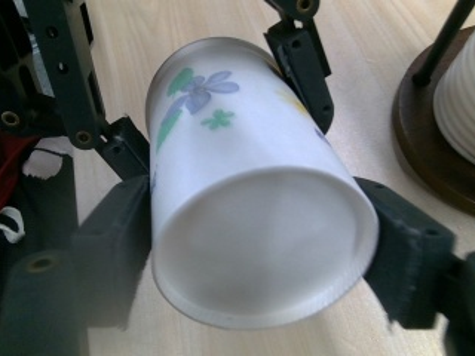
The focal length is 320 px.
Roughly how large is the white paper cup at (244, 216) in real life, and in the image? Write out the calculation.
Real size ≈ 8.4 cm
Opposite edges: (153, 82), (311, 313)
Size in the image = sqrt((311 - 153)^2 + (313 - 82)^2) = 280 px
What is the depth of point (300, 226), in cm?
6.4
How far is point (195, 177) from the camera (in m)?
0.061
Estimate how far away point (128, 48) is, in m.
0.230
